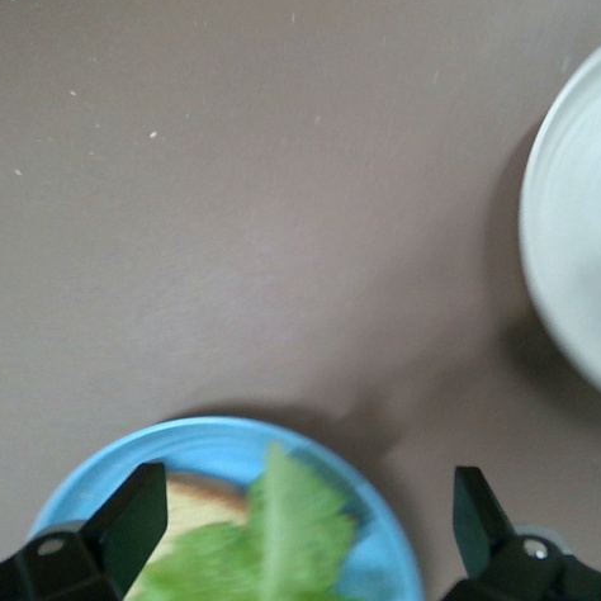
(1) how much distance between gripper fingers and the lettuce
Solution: 8.5 cm.
